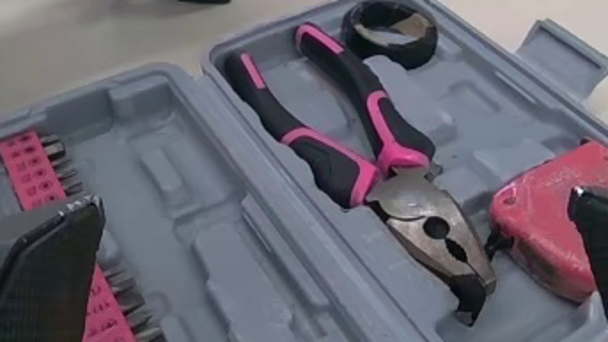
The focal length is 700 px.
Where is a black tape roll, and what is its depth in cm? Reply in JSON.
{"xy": [366, 31], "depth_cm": 32.6}
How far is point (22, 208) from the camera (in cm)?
26.4
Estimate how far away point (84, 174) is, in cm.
28.3
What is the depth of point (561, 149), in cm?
27.7
